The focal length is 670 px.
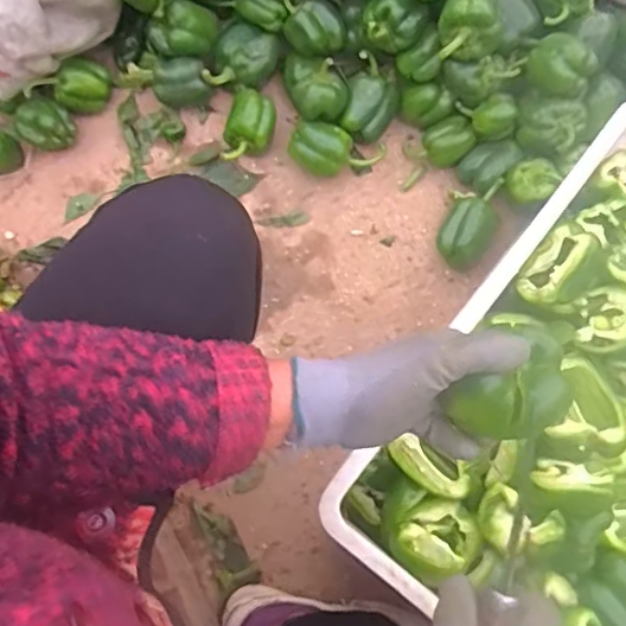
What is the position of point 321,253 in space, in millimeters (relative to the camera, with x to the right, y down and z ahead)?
(12, -82, 923)

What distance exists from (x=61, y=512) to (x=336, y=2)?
2.553ft

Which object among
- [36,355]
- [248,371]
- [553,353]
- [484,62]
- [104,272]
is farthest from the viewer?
[484,62]

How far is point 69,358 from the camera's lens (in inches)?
14.69

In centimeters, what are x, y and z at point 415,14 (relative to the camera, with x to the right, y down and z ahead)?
(12.9, -37.4, 84.2)

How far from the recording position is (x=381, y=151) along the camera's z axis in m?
0.933

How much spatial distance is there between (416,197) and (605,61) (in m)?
0.302

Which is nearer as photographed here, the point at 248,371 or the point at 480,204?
the point at 248,371

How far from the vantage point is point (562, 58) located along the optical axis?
2.677 ft

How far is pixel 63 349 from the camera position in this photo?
0.376 metres

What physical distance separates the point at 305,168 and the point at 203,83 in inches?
7.18

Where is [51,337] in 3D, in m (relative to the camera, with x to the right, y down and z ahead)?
(-0.148, 0.014, 0.380)

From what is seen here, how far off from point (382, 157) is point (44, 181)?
0.470 m

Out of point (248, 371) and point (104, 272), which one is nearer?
point (248, 371)

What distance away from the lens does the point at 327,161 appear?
2.975ft

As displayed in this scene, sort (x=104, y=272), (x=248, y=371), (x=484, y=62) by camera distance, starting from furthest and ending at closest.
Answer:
(x=484, y=62) → (x=104, y=272) → (x=248, y=371)

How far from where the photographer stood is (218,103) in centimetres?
98.3

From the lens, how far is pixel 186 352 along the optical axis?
40.7cm

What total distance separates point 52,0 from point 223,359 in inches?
25.54

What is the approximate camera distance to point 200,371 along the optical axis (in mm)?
402

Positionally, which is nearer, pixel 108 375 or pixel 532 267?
pixel 108 375

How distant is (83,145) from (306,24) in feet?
1.169

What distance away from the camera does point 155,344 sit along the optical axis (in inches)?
15.88
